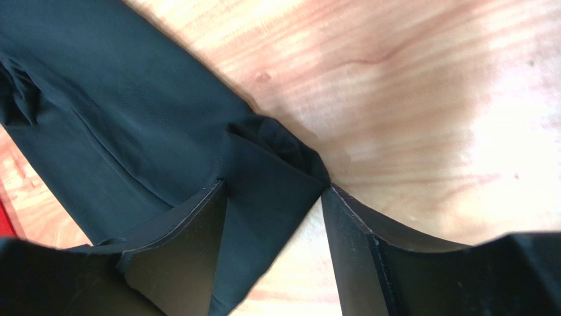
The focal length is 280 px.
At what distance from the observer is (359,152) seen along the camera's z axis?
5.48 inches

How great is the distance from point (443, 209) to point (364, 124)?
52 millimetres

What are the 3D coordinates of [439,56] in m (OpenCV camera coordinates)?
(0.066, -0.041, 0.114)

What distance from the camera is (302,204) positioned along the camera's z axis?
0.155 metres

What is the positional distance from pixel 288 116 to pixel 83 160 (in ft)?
0.700

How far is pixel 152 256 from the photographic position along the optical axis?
0.064 meters

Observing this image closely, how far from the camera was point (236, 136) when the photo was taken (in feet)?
0.498

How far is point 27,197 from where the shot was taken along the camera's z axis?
0.357 m

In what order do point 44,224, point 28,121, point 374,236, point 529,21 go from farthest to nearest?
point 44,224
point 28,121
point 529,21
point 374,236

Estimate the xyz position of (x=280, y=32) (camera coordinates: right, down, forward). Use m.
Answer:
(0.002, -0.063, 0.144)

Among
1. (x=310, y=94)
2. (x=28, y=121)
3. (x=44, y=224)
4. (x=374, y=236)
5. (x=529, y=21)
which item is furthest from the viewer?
(x=44, y=224)

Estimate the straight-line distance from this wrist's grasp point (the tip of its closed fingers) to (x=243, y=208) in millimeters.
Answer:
27

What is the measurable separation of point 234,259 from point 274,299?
0.039m

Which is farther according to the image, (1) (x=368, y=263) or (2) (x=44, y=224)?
(2) (x=44, y=224)

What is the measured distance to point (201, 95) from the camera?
0.564ft

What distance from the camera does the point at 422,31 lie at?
114 millimetres

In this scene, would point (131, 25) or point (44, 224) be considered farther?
point (44, 224)

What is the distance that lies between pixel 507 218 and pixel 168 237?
0.131m

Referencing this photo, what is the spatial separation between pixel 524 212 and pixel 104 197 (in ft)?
0.974

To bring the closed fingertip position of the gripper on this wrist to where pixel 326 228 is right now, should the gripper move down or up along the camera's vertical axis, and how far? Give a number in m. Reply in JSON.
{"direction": "down", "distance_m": 0.020}

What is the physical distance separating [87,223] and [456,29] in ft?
1.090

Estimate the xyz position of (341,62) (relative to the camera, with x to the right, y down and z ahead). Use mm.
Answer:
(30, -44, 133)

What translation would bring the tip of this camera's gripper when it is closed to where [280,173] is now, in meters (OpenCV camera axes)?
(0.002, -0.008, 0.000)

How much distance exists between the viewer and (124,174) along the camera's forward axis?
0.218 m

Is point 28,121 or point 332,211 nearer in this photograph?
point 332,211

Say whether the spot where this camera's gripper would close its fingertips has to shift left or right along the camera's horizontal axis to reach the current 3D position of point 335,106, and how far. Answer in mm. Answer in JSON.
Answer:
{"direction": "right", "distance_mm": 30}

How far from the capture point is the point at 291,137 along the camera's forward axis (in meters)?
0.151
